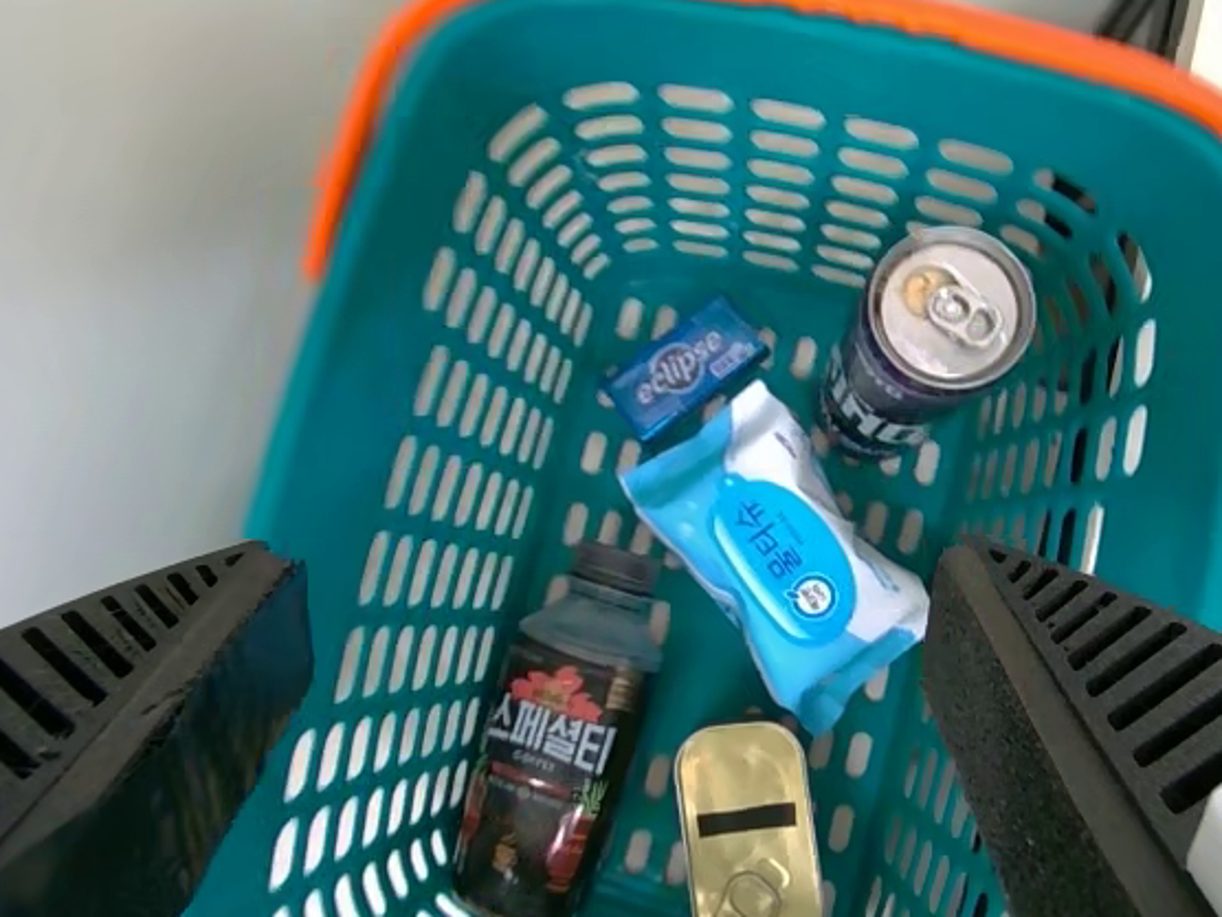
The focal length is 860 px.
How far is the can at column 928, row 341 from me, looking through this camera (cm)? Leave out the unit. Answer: 28.1
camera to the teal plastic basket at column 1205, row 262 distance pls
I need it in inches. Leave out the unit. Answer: 9.8
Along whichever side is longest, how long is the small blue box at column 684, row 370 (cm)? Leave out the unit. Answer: 7.6
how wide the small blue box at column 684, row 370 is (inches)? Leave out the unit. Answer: 1.6
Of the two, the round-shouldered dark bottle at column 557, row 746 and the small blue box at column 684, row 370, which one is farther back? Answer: small blue box
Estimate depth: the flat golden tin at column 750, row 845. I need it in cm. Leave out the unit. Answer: 36.5
